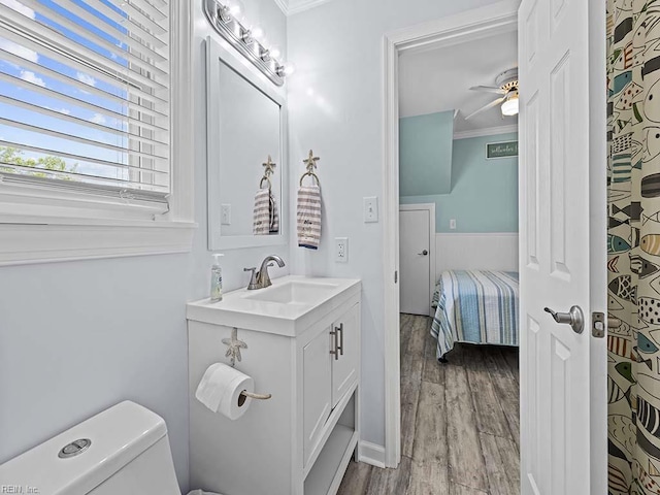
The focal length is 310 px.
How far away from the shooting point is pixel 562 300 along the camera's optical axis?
0.88 meters

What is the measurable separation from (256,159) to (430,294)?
376 cm

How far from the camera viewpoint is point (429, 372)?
8.73ft

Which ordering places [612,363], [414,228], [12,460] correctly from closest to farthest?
[12,460] < [612,363] < [414,228]

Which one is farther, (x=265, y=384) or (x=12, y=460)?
(x=265, y=384)

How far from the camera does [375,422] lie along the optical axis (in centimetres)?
161

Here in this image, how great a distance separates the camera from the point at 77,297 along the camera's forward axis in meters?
0.82

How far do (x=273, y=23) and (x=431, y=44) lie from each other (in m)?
0.86

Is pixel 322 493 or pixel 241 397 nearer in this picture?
pixel 241 397

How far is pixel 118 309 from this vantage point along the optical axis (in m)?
0.92

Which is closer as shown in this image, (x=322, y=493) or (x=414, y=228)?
(x=322, y=493)

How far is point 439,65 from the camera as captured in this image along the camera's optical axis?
105 inches

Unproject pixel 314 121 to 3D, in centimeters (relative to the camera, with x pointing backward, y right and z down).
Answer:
(-174, -9, -72)

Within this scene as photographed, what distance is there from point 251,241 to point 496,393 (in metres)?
2.16

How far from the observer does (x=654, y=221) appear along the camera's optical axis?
662 millimetres

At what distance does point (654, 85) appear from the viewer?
0.67 metres

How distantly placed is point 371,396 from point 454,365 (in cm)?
154

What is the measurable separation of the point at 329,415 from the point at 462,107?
3566 millimetres

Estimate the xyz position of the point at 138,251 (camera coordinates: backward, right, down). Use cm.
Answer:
(-97, -60, 1)

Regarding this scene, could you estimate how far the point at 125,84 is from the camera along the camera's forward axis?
943mm

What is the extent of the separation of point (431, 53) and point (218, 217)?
225cm

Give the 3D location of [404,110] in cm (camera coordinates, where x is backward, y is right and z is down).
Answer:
(-358, 87, -160)

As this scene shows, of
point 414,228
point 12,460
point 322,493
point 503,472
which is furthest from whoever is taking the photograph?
point 414,228
